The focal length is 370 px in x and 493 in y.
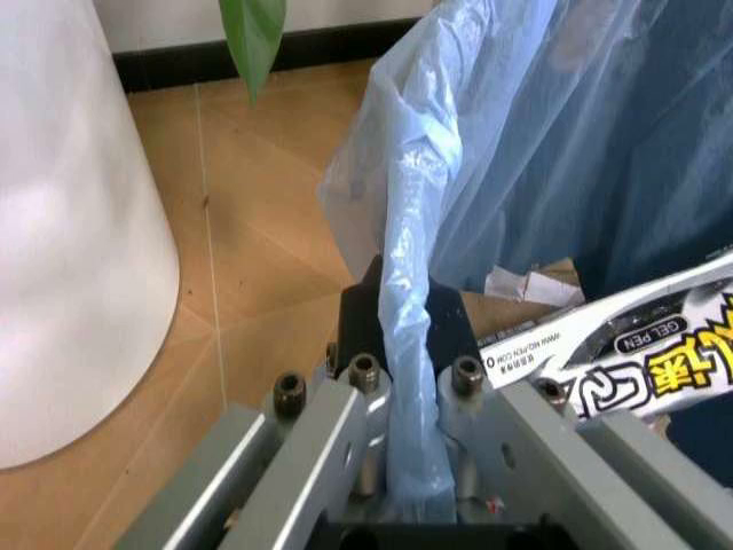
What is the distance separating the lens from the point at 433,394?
3.68 inches

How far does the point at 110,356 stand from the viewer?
1.367 ft

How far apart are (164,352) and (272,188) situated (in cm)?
26.6

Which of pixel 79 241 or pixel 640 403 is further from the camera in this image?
pixel 79 241

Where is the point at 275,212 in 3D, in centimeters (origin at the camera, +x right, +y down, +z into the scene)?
(-14.8, -7.9, 62.5)

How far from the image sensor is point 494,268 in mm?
214

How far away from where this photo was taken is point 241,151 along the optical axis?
0.681 m

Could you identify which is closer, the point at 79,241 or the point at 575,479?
the point at 575,479

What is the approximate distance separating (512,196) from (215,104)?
0.690m

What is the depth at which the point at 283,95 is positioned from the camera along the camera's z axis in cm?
76.2

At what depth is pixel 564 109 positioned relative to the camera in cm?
17.0

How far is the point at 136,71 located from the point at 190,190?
0.823 ft

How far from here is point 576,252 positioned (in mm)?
211

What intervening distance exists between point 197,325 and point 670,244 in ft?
1.704

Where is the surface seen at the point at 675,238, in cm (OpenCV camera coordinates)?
(14.9, -1.3, 17.6)

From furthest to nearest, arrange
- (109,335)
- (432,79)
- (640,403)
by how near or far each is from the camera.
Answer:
(109,335)
(640,403)
(432,79)

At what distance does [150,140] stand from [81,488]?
45.6 centimetres

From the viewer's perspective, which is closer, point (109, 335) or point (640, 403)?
point (640, 403)

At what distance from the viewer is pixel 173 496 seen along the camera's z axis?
67mm

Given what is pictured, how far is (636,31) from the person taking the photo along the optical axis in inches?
6.08

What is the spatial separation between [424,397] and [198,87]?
812mm

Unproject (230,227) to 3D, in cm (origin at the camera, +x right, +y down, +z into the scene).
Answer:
(-21.6, -5.9, 60.5)

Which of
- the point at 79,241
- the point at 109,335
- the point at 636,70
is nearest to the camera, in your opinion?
the point at 636,70
